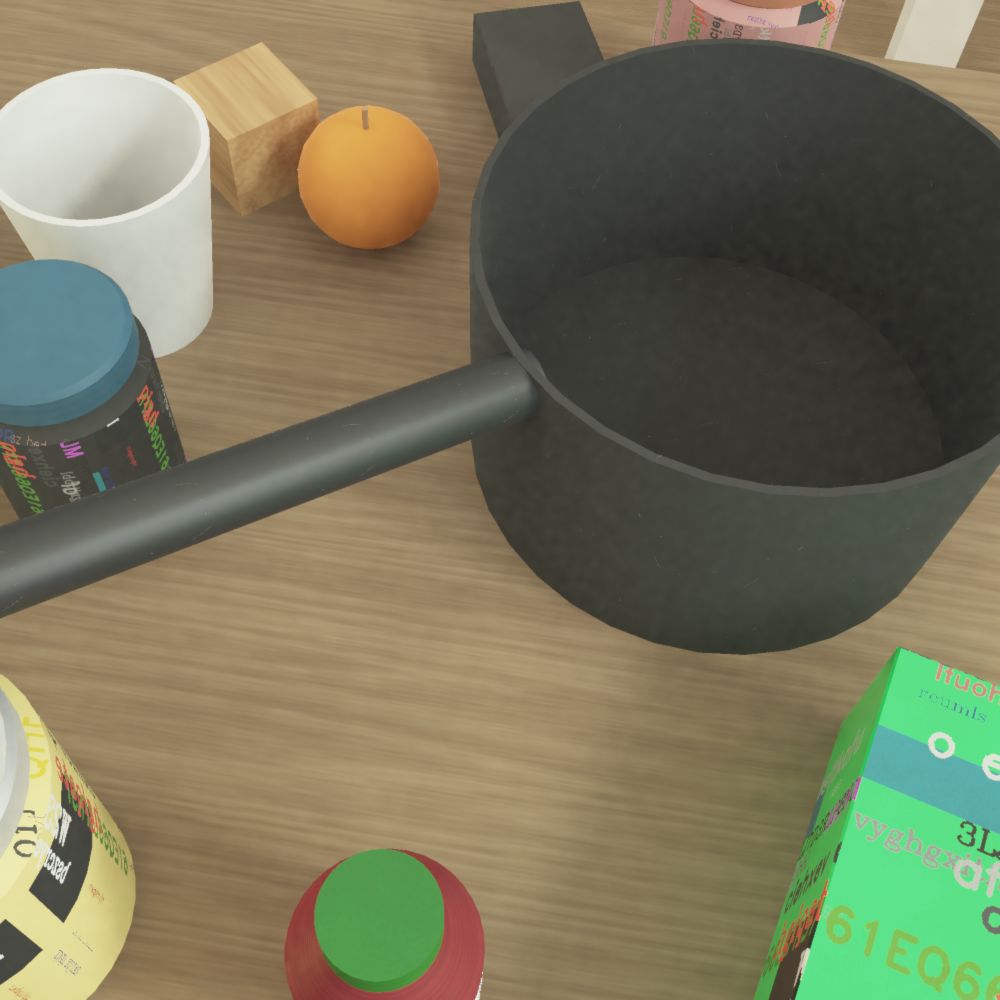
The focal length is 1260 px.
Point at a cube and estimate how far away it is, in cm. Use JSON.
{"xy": [253, 125], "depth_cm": 53.1}
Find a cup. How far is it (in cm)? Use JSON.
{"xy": [111, 171], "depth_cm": 51.0}
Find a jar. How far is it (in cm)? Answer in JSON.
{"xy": [76, 388], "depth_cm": 38.3}
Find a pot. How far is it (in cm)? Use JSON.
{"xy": [691, 327], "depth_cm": 53.6}
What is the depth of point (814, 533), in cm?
38.1
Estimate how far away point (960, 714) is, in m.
0.379
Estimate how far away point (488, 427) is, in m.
0.379
